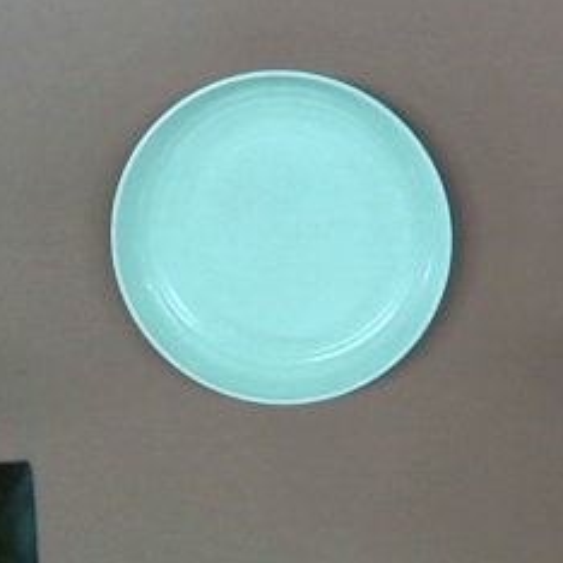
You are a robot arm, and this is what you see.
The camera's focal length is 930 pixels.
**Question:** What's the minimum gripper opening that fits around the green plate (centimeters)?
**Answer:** ~19.7 centimetres

